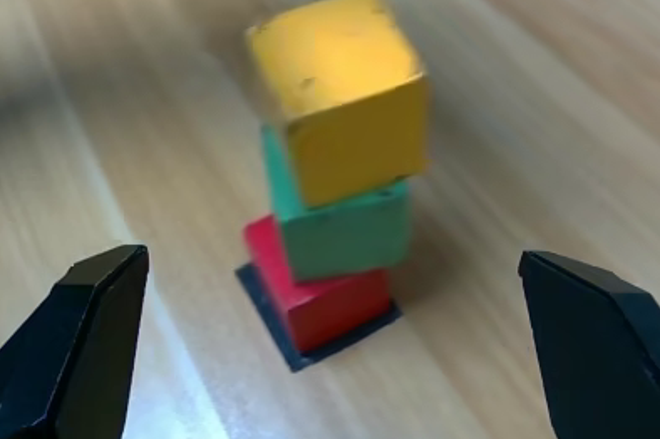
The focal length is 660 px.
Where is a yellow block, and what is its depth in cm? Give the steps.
Position in the image: (342, 71)
Edge pixels: (317, 3), (381, 185)
Apparent size = √((381 - 317)² + (185 - 3)²) = 193 px
True size ≈ 5.4 cm
Depth = focal length × true size / apparent size = 660 × 5.4 / 193 = 18.5 cm
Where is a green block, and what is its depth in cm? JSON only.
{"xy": [352, 235], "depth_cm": 21.0}
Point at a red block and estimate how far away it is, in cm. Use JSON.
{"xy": [315, 310], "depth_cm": 23.5}
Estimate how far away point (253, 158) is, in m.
0.31
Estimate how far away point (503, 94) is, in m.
0.31
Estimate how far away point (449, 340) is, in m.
0.25
